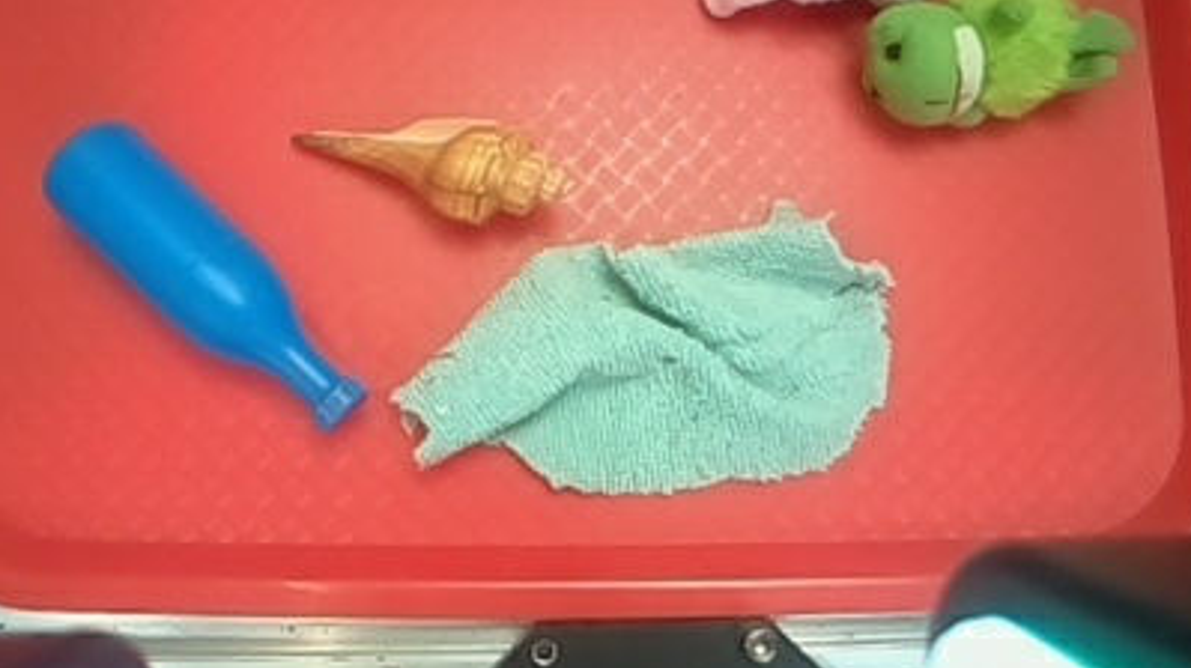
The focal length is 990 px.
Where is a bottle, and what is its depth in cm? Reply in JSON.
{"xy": [114, 189], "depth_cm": 27.8}
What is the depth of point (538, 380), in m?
0.28
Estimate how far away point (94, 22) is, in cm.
30.8
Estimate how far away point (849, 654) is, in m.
0.28
